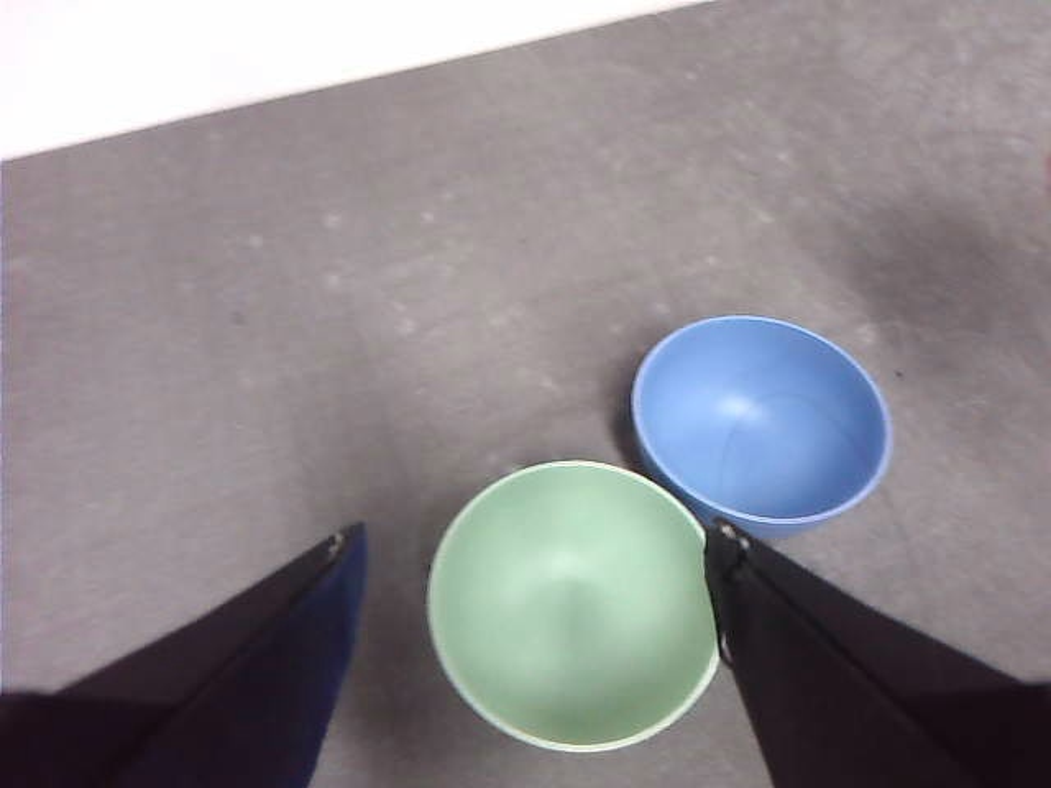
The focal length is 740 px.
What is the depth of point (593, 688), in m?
0.393
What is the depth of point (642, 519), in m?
0.426
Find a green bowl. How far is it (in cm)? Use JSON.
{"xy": [570, 616], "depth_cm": 44.0}
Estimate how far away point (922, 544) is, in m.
0.473
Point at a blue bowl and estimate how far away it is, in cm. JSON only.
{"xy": [764, 426], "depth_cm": 50.7}
